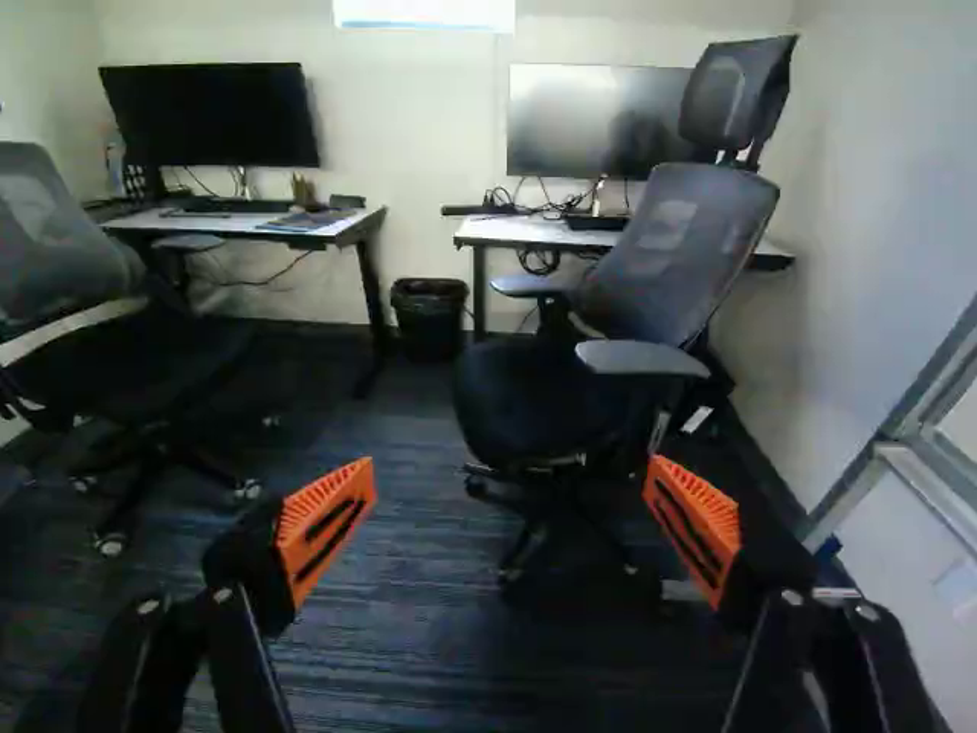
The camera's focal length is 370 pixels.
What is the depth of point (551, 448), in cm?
78.1
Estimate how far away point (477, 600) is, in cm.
100.9
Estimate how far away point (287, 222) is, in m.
1.445
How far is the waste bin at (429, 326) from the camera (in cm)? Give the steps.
True span ≈ 43.2 cm
Edge pixels: (429, 278), (429, 361)
Span in the image = 361 - 278 = 83 px
Depth = focal length · true span / span in the image = 370 · 43.2 / 83 = 192.6 cm
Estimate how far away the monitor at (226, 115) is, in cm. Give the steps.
True span ≈ 78.7 cm
Edge pixels: (115, 115), (310, 115)
Span in the image = 310 - 115 = 195 px
Depth = focal length · true span / span in the image = 370 · 78.7 / 195 = 149.3 cm
